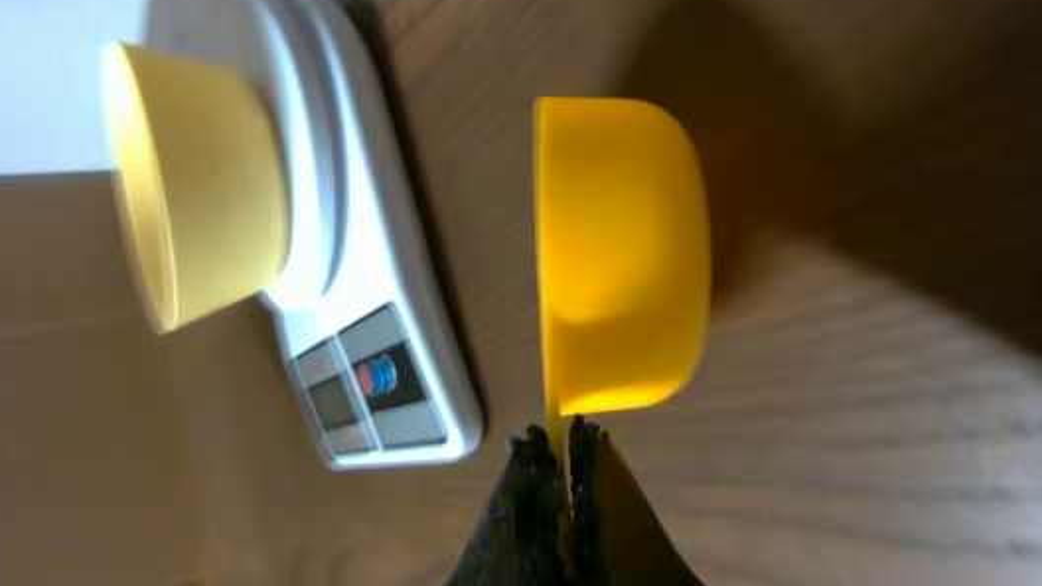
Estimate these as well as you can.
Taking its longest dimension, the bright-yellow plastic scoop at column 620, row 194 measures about 5.5 cm.
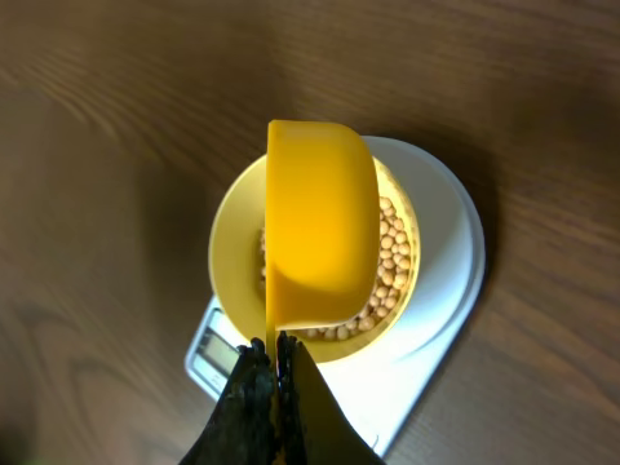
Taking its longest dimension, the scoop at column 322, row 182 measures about 5.5 cm.
